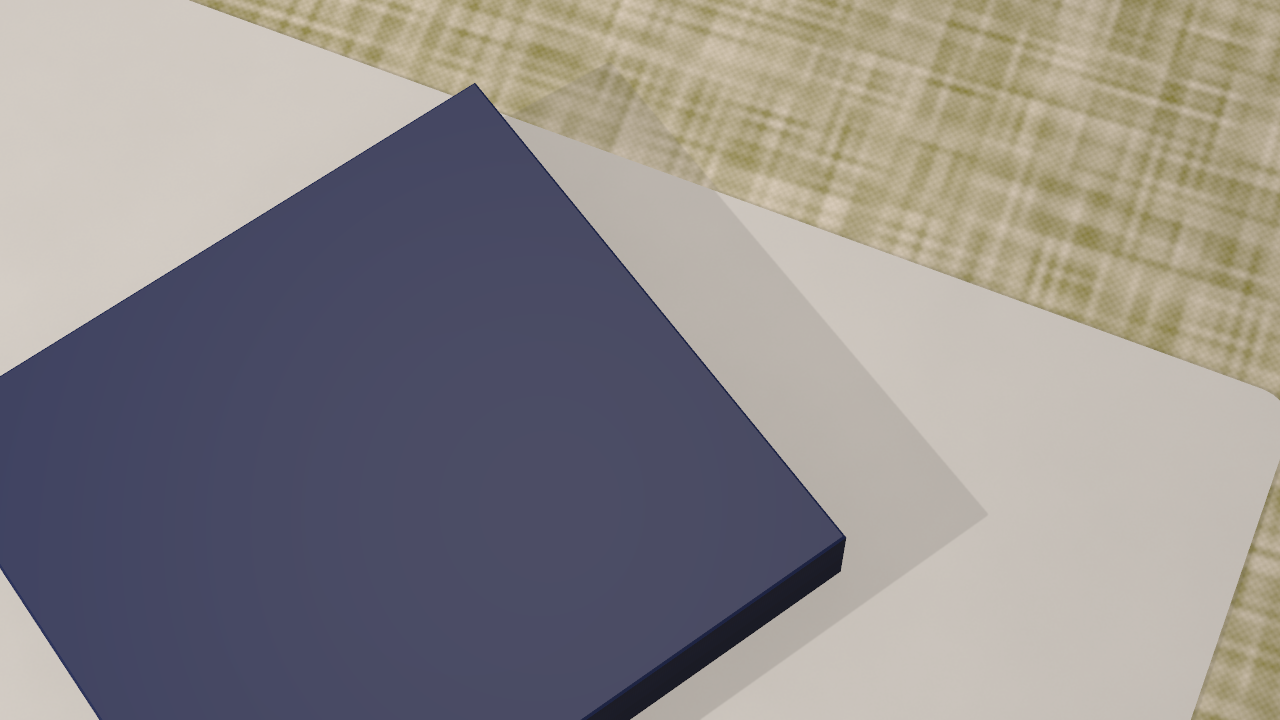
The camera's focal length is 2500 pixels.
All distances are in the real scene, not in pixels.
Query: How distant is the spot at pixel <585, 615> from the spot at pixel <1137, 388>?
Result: about 8.0in
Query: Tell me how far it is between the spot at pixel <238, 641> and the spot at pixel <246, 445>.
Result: about 2.5in
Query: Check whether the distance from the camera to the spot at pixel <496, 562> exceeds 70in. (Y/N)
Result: N
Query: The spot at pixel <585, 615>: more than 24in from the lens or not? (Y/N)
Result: Y
